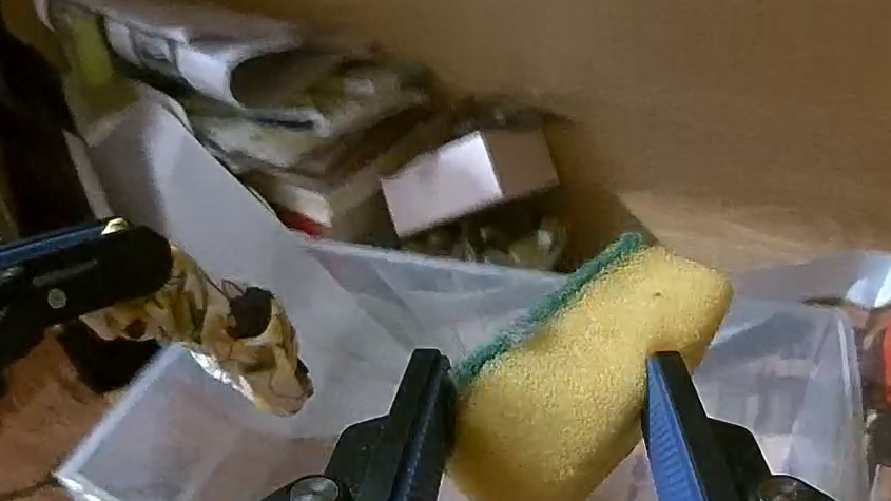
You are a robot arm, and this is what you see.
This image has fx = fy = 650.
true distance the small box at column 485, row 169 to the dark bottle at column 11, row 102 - 10 inches
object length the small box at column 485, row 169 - 4 inches
